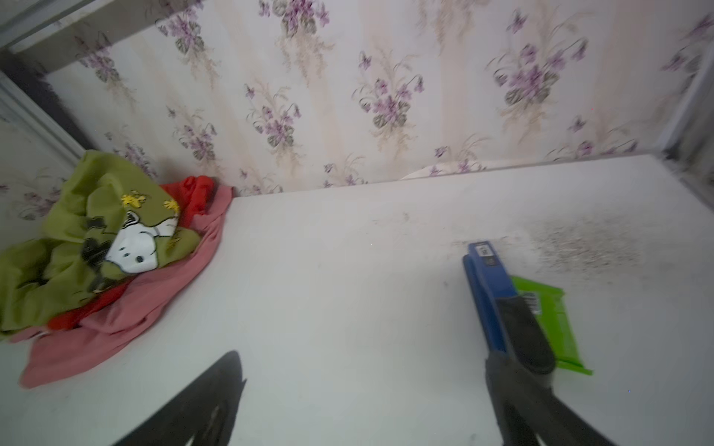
Prompt: is the spot at pixel x=348, y=189 closer than 1000 mm to the camera
Response: yes

Prompt: Tell me how far into the scene the spot at pixel x=508, y=180 sits, measured from the camera. [mm]
Response: approximately 406 mm

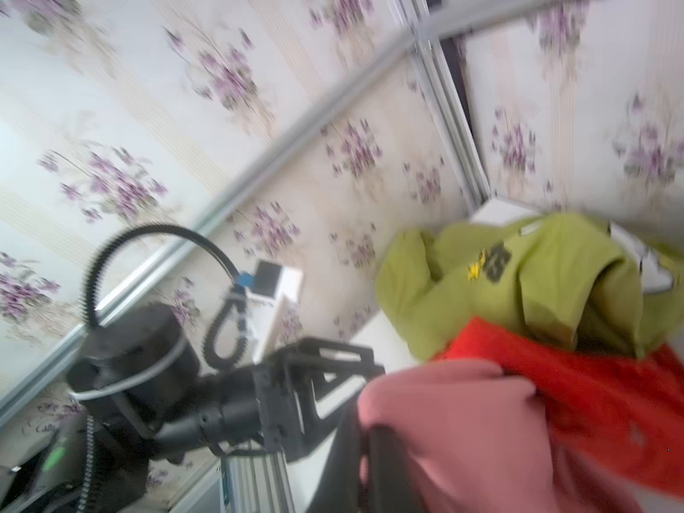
Prompt: is the spot at pixel x=374, y=394 closer than 160 mm to the camera
Response: yes

Prompt: Tell me how far into the scene the spot at pixel x=209, y=393 sits, measured from the camera. [mm]
Response: approximately 252 mm

